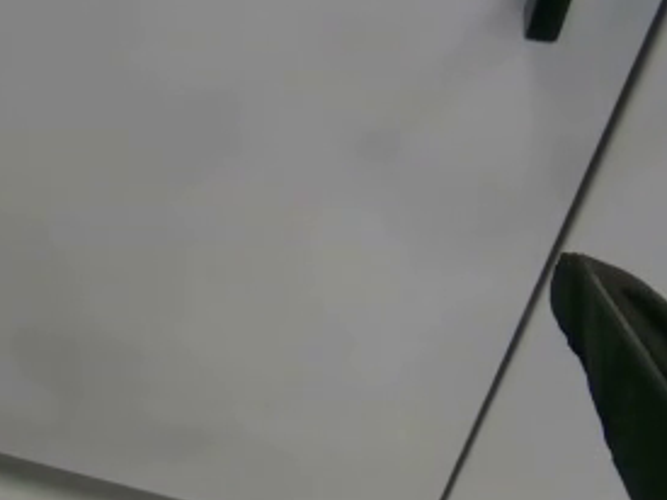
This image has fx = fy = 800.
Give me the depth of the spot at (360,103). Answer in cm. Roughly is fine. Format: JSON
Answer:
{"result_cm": 34}
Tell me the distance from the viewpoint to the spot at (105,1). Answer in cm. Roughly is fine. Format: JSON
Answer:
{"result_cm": 33}
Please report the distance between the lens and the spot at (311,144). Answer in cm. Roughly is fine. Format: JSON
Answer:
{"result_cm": 36}
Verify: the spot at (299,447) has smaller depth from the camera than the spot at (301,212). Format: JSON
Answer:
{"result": false}
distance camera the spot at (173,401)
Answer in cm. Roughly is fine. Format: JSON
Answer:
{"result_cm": 53}
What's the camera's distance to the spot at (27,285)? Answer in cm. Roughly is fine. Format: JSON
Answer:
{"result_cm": 47}
